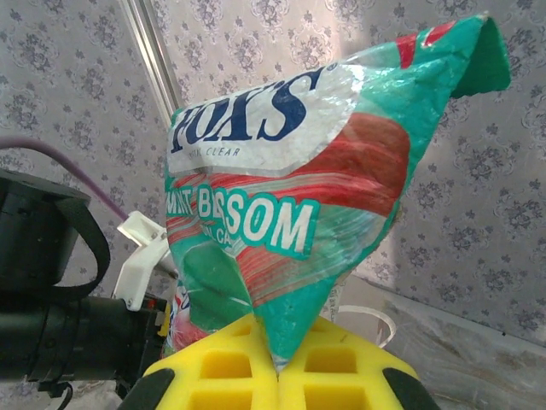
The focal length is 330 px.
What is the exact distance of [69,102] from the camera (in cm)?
52.3

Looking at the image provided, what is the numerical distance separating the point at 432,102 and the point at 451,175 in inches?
17.42

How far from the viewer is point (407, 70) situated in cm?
6.3

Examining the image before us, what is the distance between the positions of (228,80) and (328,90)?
1.774 ft

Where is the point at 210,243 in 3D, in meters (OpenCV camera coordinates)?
(-0.020, 0.012, 0.107)

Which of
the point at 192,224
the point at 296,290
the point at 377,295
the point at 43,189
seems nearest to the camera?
the point at 296,290

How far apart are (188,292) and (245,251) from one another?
0.159ft

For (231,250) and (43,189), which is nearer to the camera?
(231,250)

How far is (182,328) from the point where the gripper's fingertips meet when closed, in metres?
0.04

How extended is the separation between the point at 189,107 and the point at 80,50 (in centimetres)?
52.0

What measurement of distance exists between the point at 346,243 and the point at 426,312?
61.1cm

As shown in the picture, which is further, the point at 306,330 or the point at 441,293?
the point at 441,293

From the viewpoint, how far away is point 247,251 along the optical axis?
0.07 metres

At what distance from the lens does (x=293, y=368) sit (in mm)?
64

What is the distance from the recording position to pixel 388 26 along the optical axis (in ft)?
1.28

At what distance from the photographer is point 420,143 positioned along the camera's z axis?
0.06 m

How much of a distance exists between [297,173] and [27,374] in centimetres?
22.9

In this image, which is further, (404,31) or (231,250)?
(404,31)

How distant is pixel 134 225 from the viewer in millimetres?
278

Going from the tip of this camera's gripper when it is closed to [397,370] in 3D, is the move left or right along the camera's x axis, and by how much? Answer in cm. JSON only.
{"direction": "right", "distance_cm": 2.2}

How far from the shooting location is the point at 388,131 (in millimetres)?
63

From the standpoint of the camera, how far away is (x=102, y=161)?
0.59m

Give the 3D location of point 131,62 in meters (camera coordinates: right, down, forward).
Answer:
(-0.255, -0.255, 0.592)

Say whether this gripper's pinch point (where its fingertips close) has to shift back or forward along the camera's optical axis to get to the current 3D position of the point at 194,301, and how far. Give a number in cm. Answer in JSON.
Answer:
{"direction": "forward", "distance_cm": 1.9}

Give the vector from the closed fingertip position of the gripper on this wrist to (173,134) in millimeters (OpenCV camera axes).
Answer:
(-39, -62, 33)

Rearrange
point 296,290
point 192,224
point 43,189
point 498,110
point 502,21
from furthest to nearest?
point 498,110 → point 502,21 → point 43,189 → point 192,224 → point 296,290

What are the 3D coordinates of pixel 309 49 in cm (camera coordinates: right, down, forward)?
(4.9, -21.6, 45.9)
